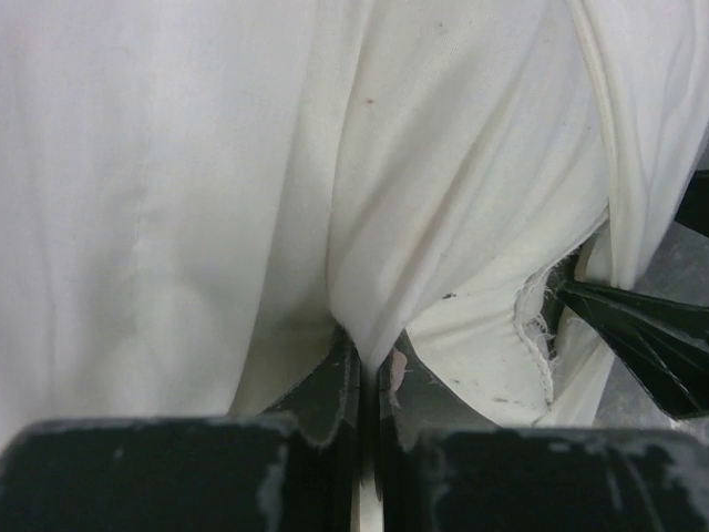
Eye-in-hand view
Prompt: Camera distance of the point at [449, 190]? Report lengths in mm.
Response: It's about 135 mm away.

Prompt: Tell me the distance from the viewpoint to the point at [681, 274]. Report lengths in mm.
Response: The point at [681, 274] sits about 310 mm away.

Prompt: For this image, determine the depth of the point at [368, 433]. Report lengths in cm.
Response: 10.1 cm from the camera.

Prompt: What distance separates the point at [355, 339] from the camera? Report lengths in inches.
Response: Looks like 4.7 in.

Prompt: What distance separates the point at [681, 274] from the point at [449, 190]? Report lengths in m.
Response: Straight line: 0.263 m.

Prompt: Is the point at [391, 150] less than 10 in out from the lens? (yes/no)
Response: yes

